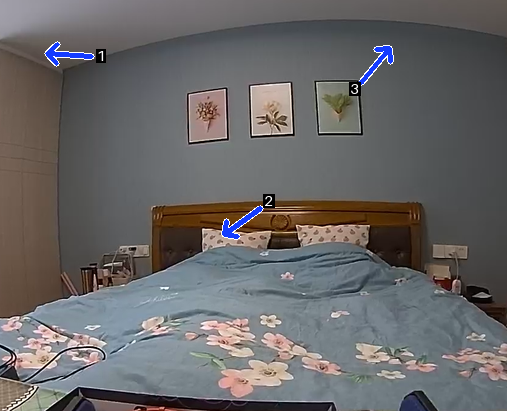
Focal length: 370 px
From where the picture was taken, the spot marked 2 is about 7.7 ft away.
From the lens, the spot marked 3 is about 7.9 ft away.
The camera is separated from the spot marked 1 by 8.4 ft.
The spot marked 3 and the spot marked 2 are 5.8 ft apart.
